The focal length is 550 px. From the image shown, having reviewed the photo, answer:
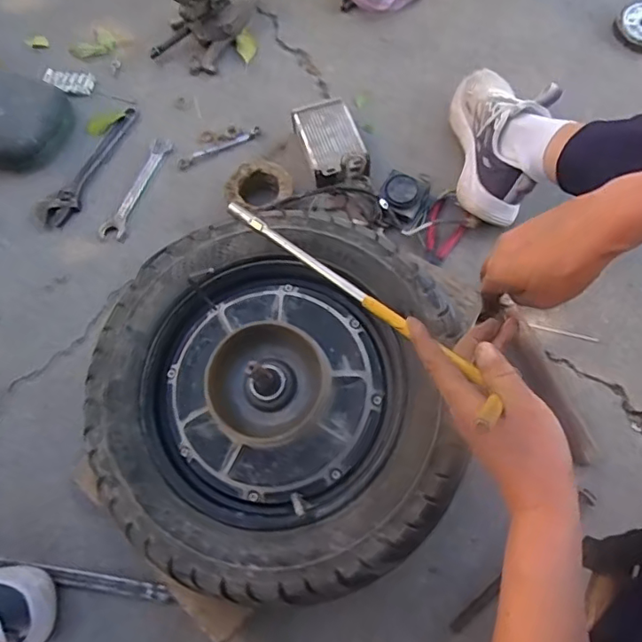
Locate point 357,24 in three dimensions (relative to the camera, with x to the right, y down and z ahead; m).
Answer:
(0.063, -0.506, 0.931)

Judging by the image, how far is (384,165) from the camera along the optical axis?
815mm

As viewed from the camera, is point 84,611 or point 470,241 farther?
point 470,241

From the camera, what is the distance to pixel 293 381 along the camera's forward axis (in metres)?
0.537

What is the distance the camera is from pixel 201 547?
49.8 cm

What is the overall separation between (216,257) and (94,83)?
0.528 m

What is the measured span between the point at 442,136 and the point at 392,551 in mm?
628

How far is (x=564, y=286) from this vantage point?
392 mm

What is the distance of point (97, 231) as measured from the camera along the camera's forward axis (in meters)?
0.813

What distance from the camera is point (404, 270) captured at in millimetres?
556

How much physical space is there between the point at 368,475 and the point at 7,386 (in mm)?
529

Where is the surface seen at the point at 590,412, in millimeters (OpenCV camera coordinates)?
(335, 114, 680)

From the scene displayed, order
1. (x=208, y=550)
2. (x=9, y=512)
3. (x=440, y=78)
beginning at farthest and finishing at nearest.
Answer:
(x=440, y=78), (x=9, y=512), (x=208, y=550)

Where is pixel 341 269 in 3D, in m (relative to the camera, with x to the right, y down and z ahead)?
(0.022, -0.054, 0.566)

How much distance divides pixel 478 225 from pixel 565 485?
0.474 m

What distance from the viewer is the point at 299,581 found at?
482 millimetres

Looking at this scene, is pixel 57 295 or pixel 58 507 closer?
pixel 58 507

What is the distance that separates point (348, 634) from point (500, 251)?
44.7cm

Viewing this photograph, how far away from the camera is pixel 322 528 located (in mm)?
494

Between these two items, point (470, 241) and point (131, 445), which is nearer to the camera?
point (131, 445)

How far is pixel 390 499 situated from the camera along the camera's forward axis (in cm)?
49.5

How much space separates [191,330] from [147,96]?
515mm

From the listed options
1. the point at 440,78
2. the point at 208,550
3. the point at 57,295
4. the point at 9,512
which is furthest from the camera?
the point at 440,78
